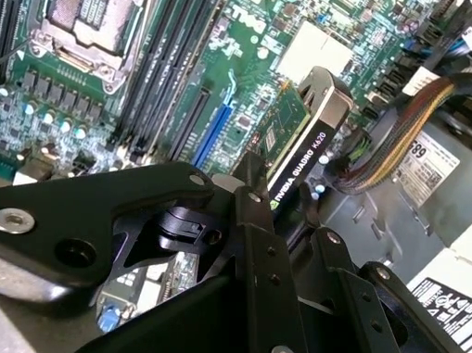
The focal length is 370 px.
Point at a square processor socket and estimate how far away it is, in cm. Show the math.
Location: (90, 26)
Edge pixels: (43, 8), (141, 37)
Apparent size = √((141 − 43)² + (37 − 8)²) = 102 px
Physical size ≈ 6.9 cm
Distance from the camera = focal length × physical size ÷ apparent size = 370 × 6.9 ÷ 102 = 25.0 cm
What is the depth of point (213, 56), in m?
0.279
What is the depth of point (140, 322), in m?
0.066
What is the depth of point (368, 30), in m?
0.274
